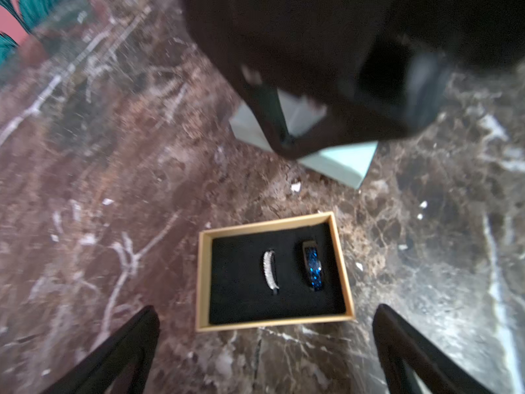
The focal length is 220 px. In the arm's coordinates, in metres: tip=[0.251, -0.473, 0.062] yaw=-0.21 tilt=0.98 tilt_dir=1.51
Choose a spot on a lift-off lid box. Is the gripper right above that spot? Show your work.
Lift-off lid box: at (202, 283)
Where the gripper would land: (273, 316)
Gap right in the picture ≈ -0.038 m
Gap up in the picture ≈ 0.015 m
Picture right, in the arm's axes = (cos(yaw), sin(yaw)) = (cos(-0.21), sin(-0.21)) = (0.978, -0.208)
Picture up, in the arm's axes = (-sin(yaw), cos(yaw)) = (0.208, 0.978)
Move = gap right × picture right + gap up × picture up = -0.038 × (0.978, -0.208) + 0.015 × (0.208, 0.978) = (-0.034, 0.023) m
Target = tip + move = (0.251, -0.473) + (-0.034, 0.023) = (0.217, -0.450) m
Distance to move = √((-0.034)² + 0.023²) = 0.041 m
Lined up (within 0.02 m)? 0.041 ≥ 0.02, so no
